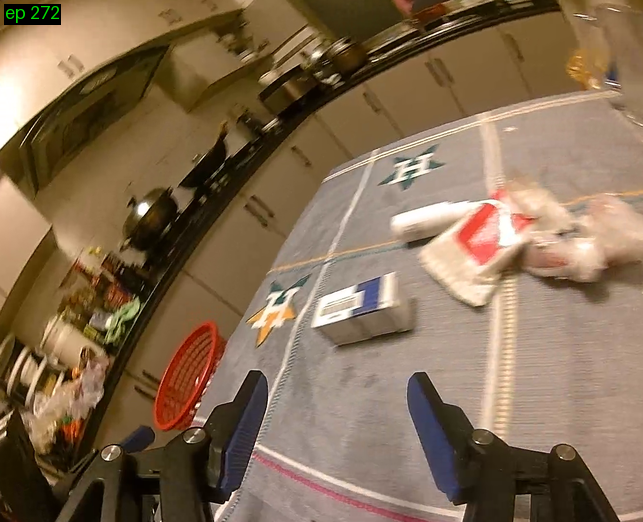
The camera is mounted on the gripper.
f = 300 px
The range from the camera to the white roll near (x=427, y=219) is 11 inches.
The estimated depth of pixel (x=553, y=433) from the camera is 4 inches.
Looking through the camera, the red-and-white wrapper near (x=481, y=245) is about 8 inches away.
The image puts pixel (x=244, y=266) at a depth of 44 inches.
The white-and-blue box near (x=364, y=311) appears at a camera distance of 9 inches.
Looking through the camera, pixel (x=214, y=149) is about 49 inches away.
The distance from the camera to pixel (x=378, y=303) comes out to 9 inches.
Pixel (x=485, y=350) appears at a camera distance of 7 inches.
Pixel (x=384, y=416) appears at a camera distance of 7 inches.
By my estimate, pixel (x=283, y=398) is 10 inches from the camera.
